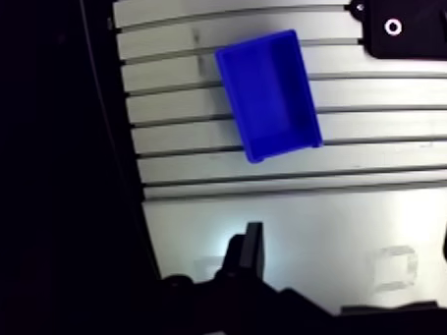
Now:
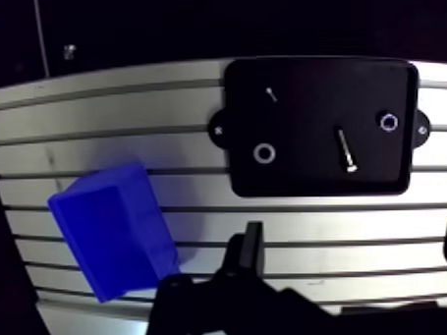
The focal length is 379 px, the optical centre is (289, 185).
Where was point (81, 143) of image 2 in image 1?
[229, 21]
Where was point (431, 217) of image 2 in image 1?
out of view
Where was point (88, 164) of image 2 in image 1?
[237, 38]
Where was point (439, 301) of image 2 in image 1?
out of view
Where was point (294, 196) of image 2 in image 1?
[412, 64]
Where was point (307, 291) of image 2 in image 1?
[419, 154]
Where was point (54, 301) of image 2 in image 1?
[163, 197]
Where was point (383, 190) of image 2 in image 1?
out of view
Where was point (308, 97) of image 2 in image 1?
out of view
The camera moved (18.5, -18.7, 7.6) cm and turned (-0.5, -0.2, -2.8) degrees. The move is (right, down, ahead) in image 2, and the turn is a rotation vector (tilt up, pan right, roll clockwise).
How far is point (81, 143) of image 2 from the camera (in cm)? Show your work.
Same point in image 1: (229, 21)
Lens distortion: too large to triangulate
Depth ≈ 40.7 cm
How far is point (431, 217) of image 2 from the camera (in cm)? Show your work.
Same point in image 1: out of view, so can't triangulate
Depth ≈ 45.0 cm
